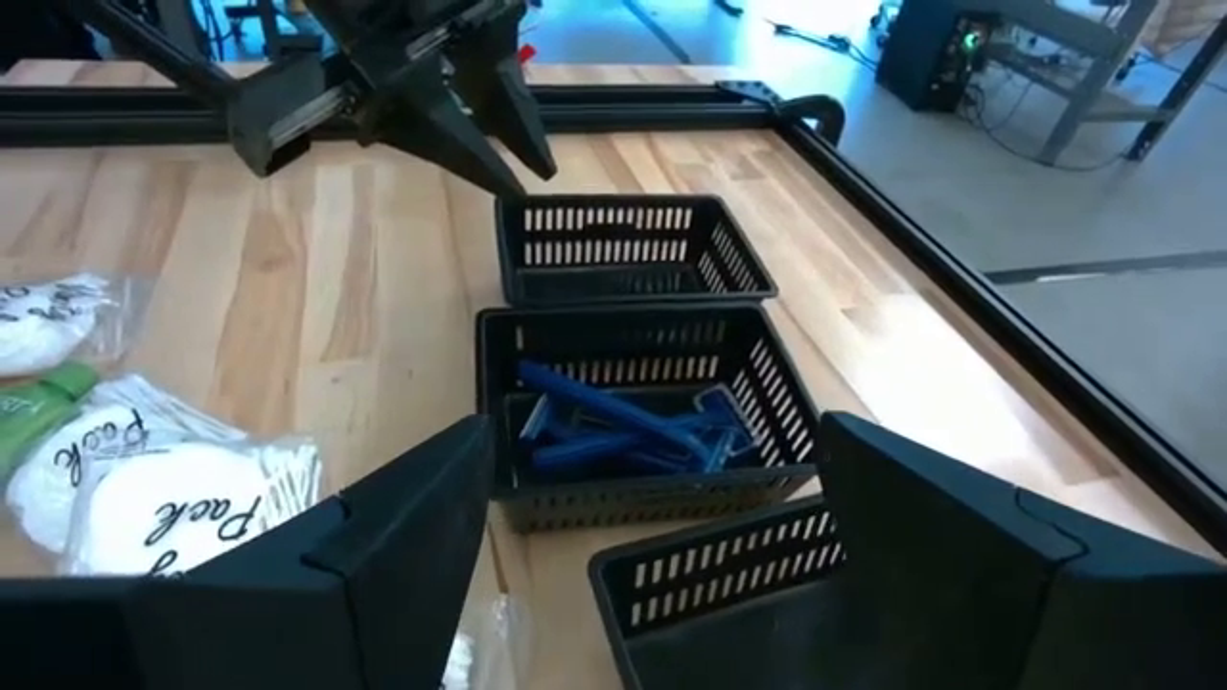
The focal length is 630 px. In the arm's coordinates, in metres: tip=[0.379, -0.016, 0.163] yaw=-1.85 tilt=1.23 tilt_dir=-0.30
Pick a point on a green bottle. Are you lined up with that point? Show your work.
Green bottle: pixel (41, 403)
Going straight down, the gripper lands: below the image
Error right in the image: about -0.262 m
Error up in the image: about 0.123 m
Image right, in the arm's axes = (cos(yaw), sin(yaw)) = (cos(-1.85), sin(-1.85)) = (-0.276, -0.961)
Image up, in the arm's axes = (-sin(yaw), cos(yaw)) = (0.961, -0.276)
Move = error right * image right + error up * image up = -0.262 * (-0.276, -0.961) + 0.123 * (0.961, -0.276) = (0.191, 0.218) m
Goal = tip + move = (0.379, -0.016) + (0.191, 0.218) = (0.570, 0.202) m
Length of the move = sqrt(0.191^2 + 0.218^2) = 0.290 m
Lined up (within 0.02 m)? 0.290 >= 0.02, so no
